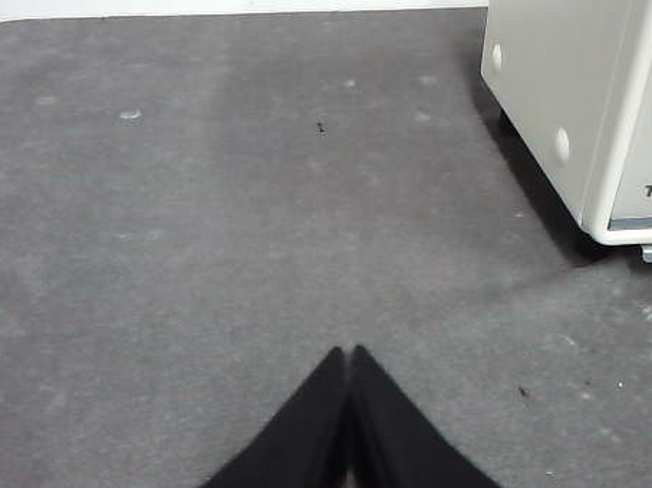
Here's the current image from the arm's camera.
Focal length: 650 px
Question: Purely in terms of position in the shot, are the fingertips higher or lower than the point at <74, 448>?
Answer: higher

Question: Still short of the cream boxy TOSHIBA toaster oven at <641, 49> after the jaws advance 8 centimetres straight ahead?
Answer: yes

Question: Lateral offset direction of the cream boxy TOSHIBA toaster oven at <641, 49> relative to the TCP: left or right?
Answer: right

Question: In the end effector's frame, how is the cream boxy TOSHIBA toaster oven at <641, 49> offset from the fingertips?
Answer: 11.3 centimetres right, then 3.9 centimetres up, then 15.7 centimetres forward

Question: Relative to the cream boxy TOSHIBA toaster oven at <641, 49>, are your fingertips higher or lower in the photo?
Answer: lower

